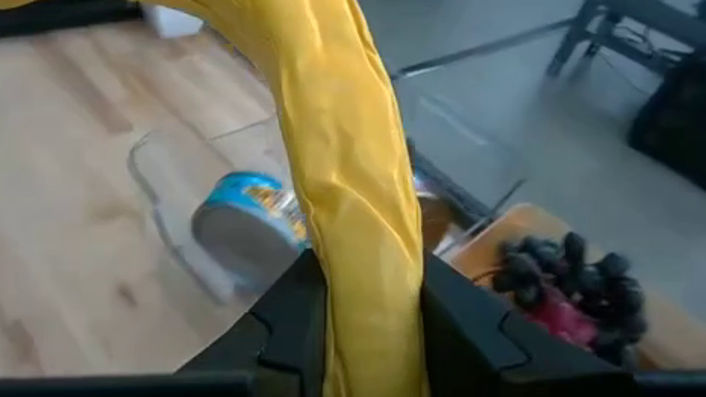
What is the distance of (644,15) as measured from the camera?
248.8 cm

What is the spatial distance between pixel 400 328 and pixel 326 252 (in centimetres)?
1.9

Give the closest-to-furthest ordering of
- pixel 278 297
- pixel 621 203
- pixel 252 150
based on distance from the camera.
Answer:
1. pixel 278 297
2. pixel 252 150
3. pixel 621 203

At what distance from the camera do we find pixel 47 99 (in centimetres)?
45.7

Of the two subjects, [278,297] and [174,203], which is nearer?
[278,297]

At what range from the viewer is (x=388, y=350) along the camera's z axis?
3.35 inches

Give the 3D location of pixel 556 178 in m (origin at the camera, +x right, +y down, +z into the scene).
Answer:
(0.882, -0.090, 2.179)

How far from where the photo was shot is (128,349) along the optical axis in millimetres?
307

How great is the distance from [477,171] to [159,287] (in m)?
0.27

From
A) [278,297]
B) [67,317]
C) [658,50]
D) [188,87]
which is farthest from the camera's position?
[658,50]

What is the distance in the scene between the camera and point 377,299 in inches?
3.43

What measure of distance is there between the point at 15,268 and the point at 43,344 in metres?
0.07

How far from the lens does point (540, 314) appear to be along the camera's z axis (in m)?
0.35

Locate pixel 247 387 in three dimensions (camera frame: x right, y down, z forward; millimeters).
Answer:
(-8, 14, 36)

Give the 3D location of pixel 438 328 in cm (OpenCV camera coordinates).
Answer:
(1.4, 2.1, 8.0)

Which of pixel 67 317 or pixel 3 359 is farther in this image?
pixel 67 317

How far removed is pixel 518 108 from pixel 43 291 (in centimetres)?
253.1

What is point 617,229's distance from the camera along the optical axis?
2016 mm

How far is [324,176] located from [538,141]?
8.039 ft

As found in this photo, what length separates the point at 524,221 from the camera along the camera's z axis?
403 millimetres

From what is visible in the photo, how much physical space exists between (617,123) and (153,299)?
2858mm

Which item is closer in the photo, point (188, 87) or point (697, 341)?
point (697, 341)

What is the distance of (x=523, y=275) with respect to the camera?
0.36 meters
